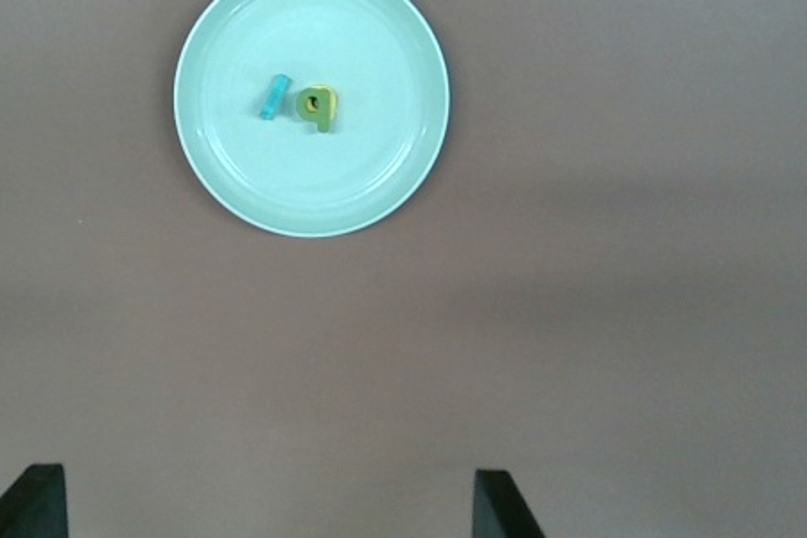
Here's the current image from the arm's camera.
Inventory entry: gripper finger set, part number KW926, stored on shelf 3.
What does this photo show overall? A round plate with a few small colourful pieces on it sits near the top of a plain greyish-brown surface. Two dark gripper fingers are visible at the bottom edge, and the rest of the surface is mostly empty.
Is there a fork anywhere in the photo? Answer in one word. No
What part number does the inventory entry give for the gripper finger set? KW926
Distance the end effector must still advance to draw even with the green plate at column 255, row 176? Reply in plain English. For the fingertips to be even with the green plate at column 255, row 176, the arm must advance 0.380 meters.
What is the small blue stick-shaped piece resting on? The small blue piece is resting on the round plate.
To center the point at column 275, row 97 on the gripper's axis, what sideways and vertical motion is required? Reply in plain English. In the wrist camera view, aligning the jaws with the point at column 275, row 97 takes a move of 0.020 meters left and 0.118 meters up.
